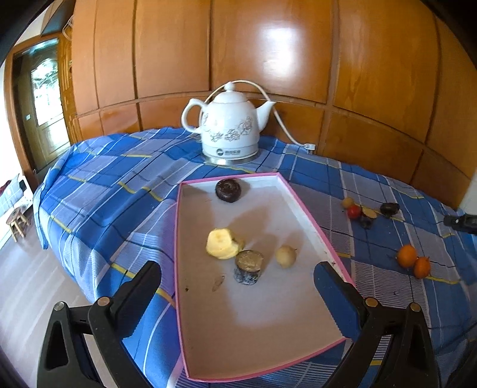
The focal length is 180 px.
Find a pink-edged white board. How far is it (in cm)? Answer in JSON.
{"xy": [239, 332], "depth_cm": 15.8}
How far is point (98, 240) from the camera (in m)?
0.22
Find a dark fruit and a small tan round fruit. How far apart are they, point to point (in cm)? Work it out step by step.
Dark fruit: pixel (227, 190), depth ≈ 31.0 cm
Small tan round fruit: pixel (285, 255), depth ≈ 20.9 cm
Offset across the image ≈ 11.3 cm
Depth offset = 31.0 - 20.9 = 10.1 cm
Straight-line distance = √(offset across the image² + depth offset²) = √(11.3² + 10.1²) = 15.2 cm
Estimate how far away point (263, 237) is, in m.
0.26
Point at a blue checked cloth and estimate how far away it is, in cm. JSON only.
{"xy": [105, 203], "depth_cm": 30.0}
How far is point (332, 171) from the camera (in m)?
0.44
